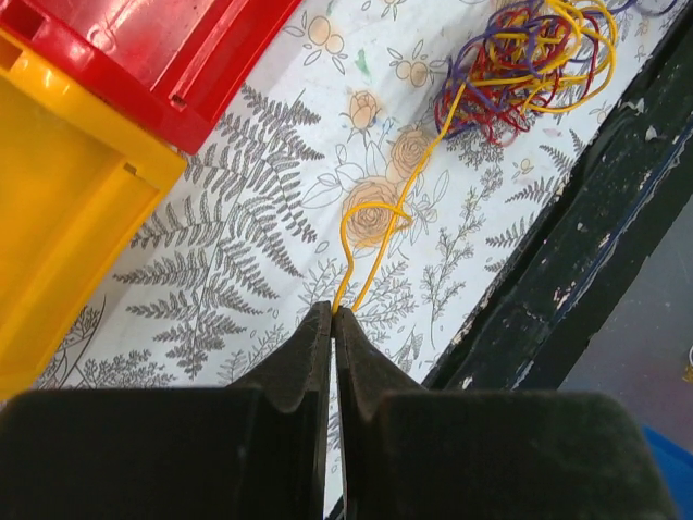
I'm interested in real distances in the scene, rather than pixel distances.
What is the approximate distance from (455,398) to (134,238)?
7.86 inches

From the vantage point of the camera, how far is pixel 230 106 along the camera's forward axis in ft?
0.657

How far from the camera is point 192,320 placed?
8.77 inches

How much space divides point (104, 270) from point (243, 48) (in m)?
0.103

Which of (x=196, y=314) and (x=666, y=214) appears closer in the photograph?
(x=196, y=314)

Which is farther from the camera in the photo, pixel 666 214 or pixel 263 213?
pixel 666 214

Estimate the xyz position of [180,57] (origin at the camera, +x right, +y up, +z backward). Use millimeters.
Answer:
(-59, 72, -150)

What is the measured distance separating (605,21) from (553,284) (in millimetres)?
184

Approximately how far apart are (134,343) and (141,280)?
1.35 inches

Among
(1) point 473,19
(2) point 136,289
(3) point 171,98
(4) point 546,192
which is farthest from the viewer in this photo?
(4) point 546,192

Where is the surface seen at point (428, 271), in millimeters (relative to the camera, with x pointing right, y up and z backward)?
(53, -7, -279)

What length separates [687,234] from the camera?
1.284 ft

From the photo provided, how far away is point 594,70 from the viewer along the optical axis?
27.5 cm

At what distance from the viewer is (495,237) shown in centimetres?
29.4

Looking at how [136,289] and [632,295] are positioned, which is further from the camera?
[632,295]

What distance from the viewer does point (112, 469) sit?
30mm

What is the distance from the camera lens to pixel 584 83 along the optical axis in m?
0.287

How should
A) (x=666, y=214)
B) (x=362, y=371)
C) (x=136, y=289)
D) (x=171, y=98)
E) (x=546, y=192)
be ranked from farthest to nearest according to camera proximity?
(x=666, y=214) > (x=546, y=192) > (x=136, y=289) > (x=171, y=98) > (x=362, y=371)

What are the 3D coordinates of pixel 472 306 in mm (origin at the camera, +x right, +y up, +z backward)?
(90, -33, -305)

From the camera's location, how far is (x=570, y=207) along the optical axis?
0.323m

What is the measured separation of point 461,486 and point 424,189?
0.240m

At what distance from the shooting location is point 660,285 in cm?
40.0

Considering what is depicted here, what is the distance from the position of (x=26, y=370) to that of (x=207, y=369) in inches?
3.49
